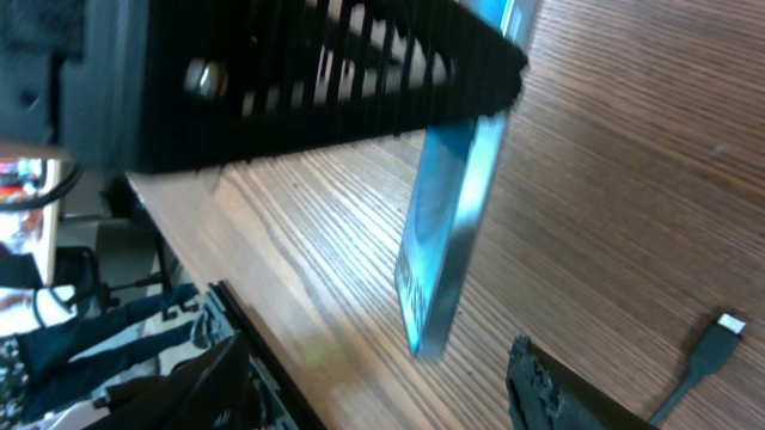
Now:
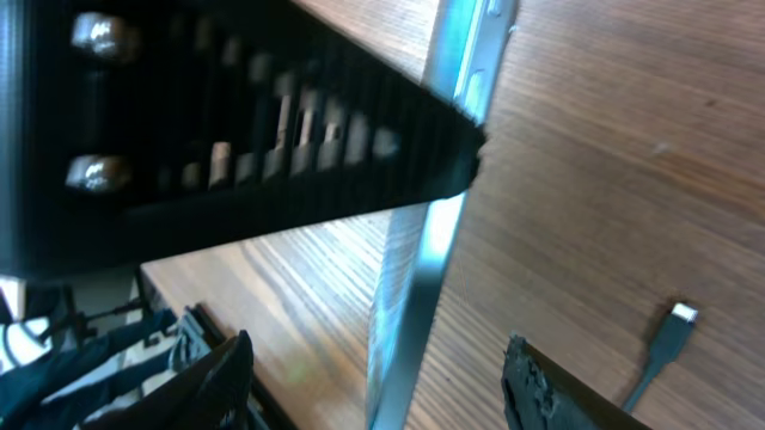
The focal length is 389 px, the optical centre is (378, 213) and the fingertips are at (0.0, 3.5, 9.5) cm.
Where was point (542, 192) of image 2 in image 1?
[582, 188]
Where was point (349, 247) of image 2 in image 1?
[376, 235]
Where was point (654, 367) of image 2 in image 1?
[692, 377]
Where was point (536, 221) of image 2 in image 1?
[574, 219]
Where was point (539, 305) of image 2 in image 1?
[571, 305]
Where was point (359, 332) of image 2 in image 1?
[381, 320]
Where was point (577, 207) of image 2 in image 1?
[621, 207]
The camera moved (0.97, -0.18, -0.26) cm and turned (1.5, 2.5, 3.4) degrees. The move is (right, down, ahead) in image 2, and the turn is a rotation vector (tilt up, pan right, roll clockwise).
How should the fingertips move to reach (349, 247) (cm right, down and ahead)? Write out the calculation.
Same point in image 1: (376, 235)
Lens distortion: small
Without the rotation = (376, 235) rotated by (-1.5, -2.5, -3.4) degrees = (361, 246)
Shift in x = 361 - 349 = 12 px
Pixels from centre = 361 - 378 = -17 px
Depth = (focal length * move right - pixels from centre * move ahead) / shift = (389 * 0.97 - (-17) * (-0.26)) / 12 = (377.33 - 4.42) / 12 = 372.91 / 12 = 31.1 cm
Right of the camera = (x - centre x) * depth / focal length = (349 - 378) * 31.1 / 389 = -2.3 cm
Down from the camera = (y - centre y) * depth / focal length = (247 - 213) * 31.1 / 389 = 2.7 cm
Offset = (right, down, depth) - fingertips = (-2.3, 2.7, 31.1) - (0.0, 3.5, 9.5) = (-2.3, -0.8, 21.6) cm
Would closing now pinch that exact spot? no
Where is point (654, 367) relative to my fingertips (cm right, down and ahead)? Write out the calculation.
Same point in image 1: (692, 377)
Lens distortion: small
Without the rotation = (692, 377) rotated by (-1.5, -2.5, -3.4) degrees = (677, 365)
Shift in x = 677 - 654 = 23 px
Pixels from centre = 677 - 378 = 299 px
Depth = (focal length * move right - pixels from centre * move ahead) / shift = (389 * 0.97 - 299 * (-0.26)) / 23 = (377.33 - (-77.74)) / 23 = 455.07 / 23 = 19.8 cm
Right of the camera ≈ 14.2 cm
Down from the camera ≈ 7.9 cm
Offset = (right, down, depth) - fingertips = (14.2, 7.9, 19.8) - (0.0, 3.5, 9.5) = (14.2, 4.4, 10.3) cm
Would closing now pinch that exact spot? no
